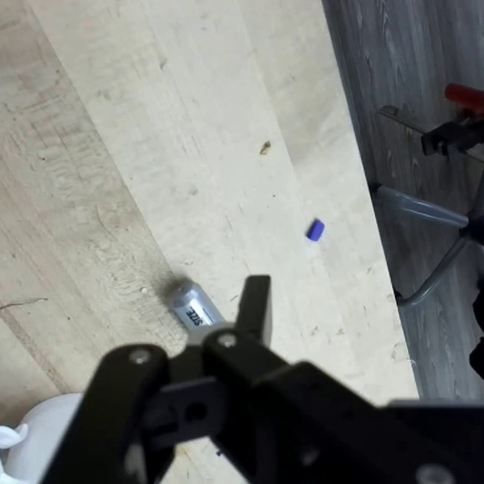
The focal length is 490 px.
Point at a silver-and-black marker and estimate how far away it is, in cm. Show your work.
Location: (191, 304)
Edge pixels: (180, 319), (208, 297)
Size in pixels = sqrt((208 - 180)^2 + (319 - 297)^2) = 36 px
True size: about 2.1 cm
Depth = focal length * true size / size in pixels = 490 * 2.1 / 36 = 28.6 cm
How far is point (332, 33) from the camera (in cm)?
117.5
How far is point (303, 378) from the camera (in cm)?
9.4
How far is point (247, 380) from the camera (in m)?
0.10
